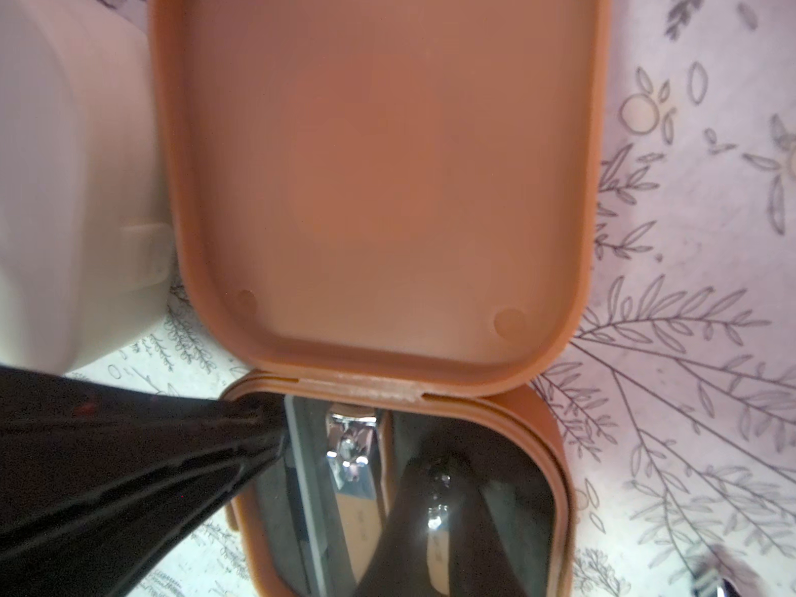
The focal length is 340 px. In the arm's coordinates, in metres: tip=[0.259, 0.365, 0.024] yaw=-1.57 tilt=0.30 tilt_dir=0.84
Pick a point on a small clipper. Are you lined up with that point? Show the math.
Small clipper: at (438, 560)
Where the gripper would land: (446, 455)
Offset right in the image ≈ -0.001 m
Offset up in the image ≈ -0.034 m
Image right, in the arm's axes = (cos(yaw), sin(yaw)) = (cos(-1.57), sin(-1.57)) = (0.001, -1.000)
Image up, in the arm's axes = (-sin(yaw), cos(yaw)) = (1.000, 0.001)
Move = offset right × image right + offset up × image up = -0.001 × (0.001, -1.000) + (-0.034) × (1.000, 0.001) = (-0.034, 0.001) m
Target = tip + move = (0.259, 0.365) + (-0.034, 0.001) = (0.225, 0.366) m
Length of the move = √((-0.034)² + 0.001²) = 0.034 m
Lined up (within 0.02 m)? 0.034 ≥ 0.02, so no
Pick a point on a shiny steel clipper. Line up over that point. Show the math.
Shiny steel clipper: at (352, 463)
Where the gripper would land: (446, 455)
Offset right in the image ≈ -0.024 m
Offset up in the image ≈ 0.004 m
Image right, in the arm's axes = (cos(yaw), sin(yaw)) = (cos(-1.57), sin(-1.57)) = (0.001, -1.000)
Image up, in the arm's axes = (-sin(yaw), cos(yaw)) = (1.000, 0.001)
Move = offset right × image right + offset up × image up = -0.024 × (0.001, -1.000) + 0.004 × (1.000, 0.001) = (0.004, 0.024) m
Target = tip + move = (0.259, 0.365) + (0.004, 0.024) = (0.263, 0.389) m
Length of the move = √(0.004² + 0.024²) = 0.024 m
Lined up to begin with (within 0.02 m)? 0.024 ≥ 0.02, so no
